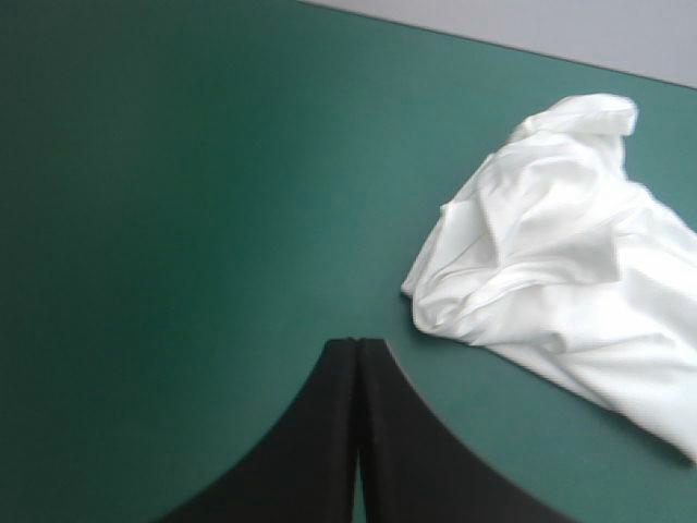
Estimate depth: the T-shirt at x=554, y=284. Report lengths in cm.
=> 41.2 centimetres
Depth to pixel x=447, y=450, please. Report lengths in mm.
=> 76 millimetres
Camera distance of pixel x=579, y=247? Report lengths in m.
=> 0.407 metres
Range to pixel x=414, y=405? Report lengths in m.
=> 0.089 metres
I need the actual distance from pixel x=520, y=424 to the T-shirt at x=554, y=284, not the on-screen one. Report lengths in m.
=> 0.107 metres
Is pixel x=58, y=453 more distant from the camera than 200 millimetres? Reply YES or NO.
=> YES
